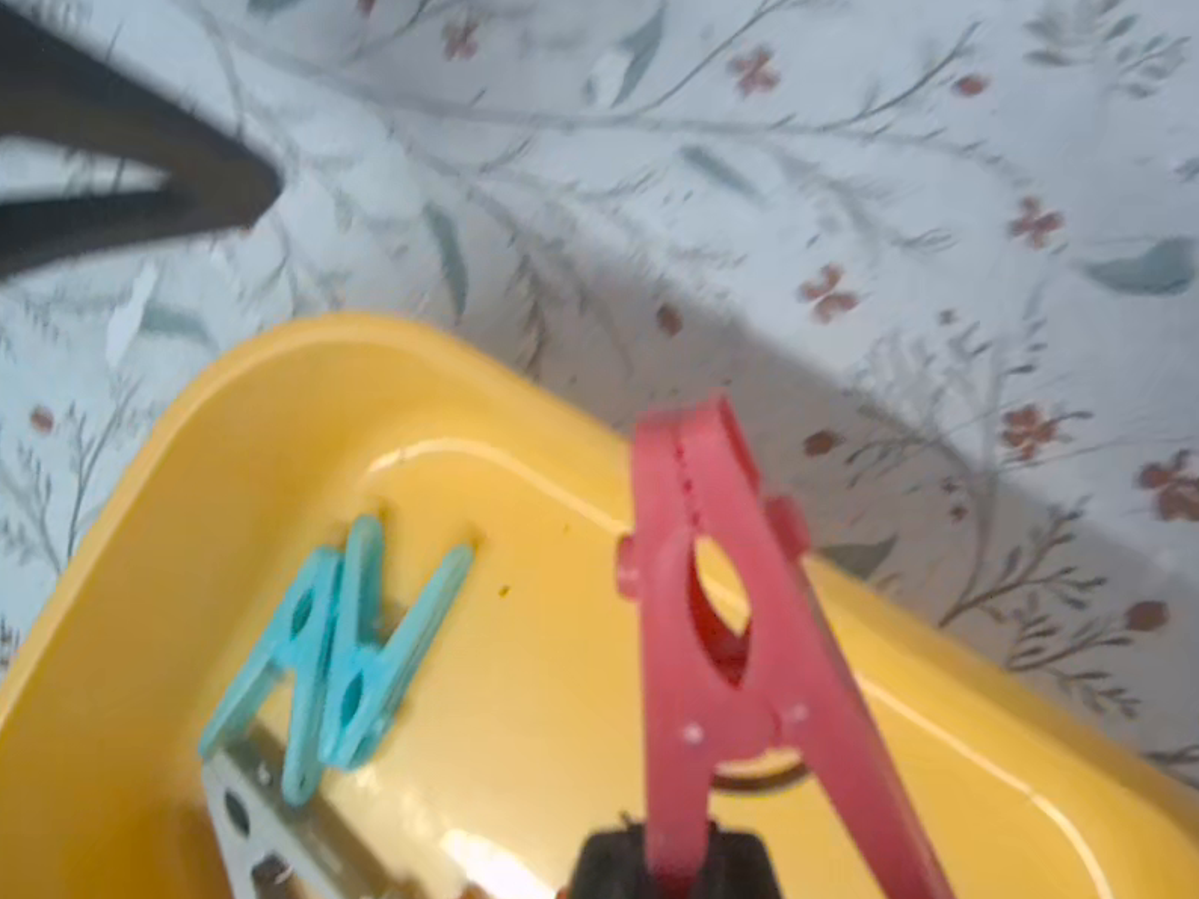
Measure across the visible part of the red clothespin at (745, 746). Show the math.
Actual size ≈ 2.0 cm
Opposite edges: (646, 786), (862, 699)
Size in pixels = sqrt((862 - 646)^2 + (786 - 699)^2) = 233 px
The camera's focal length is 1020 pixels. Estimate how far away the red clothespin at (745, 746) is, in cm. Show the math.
Depth = focal length * actual size / size in pixels = 1020 * 2.0 / 233 = 8.8 cm
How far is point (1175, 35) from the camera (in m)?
0.267
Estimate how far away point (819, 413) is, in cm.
26.0
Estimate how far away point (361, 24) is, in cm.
30.8
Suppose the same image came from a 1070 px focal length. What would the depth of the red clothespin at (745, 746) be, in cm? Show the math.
Depth = focal length * actual size / size in pixels = 1070 * 2.0 / 233 = 9.2 cm
